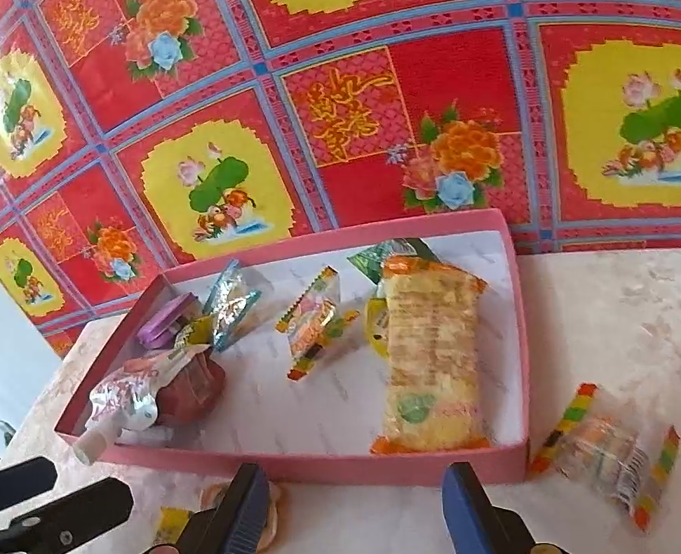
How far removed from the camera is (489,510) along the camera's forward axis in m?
0.082

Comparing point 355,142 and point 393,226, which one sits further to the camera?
point 393,226

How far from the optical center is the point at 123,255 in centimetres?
35.5

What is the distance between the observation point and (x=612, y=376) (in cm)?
17.0

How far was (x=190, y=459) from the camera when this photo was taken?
7.33 inches

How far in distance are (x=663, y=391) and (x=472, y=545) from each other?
0.142 meters

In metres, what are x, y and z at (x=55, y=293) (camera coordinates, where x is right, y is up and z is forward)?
(-0.321, -0.003, 0.411)

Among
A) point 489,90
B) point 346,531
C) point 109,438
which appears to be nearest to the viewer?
point 346,531

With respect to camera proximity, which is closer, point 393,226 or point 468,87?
point 468,87

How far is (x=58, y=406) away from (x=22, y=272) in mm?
191

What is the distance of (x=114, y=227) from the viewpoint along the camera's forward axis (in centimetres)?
33.8

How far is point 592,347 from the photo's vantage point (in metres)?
0.188

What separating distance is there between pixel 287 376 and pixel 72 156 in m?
0.260

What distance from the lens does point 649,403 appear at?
5.94 inches

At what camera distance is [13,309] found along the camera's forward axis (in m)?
0.468

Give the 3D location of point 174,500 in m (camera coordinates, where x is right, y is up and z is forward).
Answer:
(-0.090, -0.114, 0.194)

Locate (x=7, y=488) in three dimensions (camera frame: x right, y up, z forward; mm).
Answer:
(-166, -92, 145)

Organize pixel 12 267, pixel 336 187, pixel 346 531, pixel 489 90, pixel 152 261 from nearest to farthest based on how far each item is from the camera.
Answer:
pixel 346 531, pixel 489 90, pixel 336 187, pixel 152 261, pixel 12 267

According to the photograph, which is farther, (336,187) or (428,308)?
(336,187)

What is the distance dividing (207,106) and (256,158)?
0.163 ft

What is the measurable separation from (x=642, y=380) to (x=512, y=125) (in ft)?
0.509

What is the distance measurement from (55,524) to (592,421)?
20.1 centimetres

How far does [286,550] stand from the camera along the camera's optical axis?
0.507 ft
